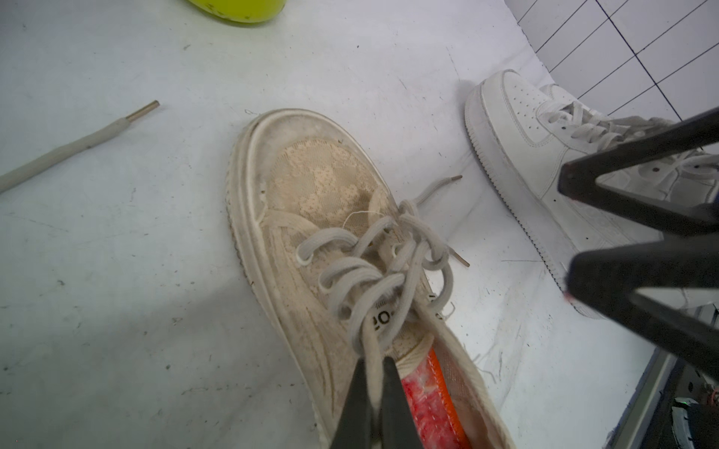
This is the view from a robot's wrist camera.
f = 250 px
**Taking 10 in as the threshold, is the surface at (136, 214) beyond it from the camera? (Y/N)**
N.

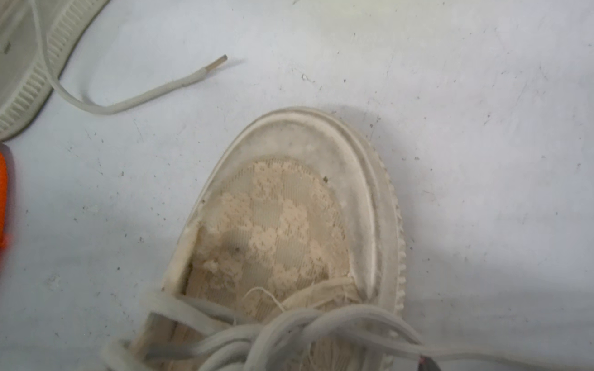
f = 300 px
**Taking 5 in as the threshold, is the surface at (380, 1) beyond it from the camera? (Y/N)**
Y.

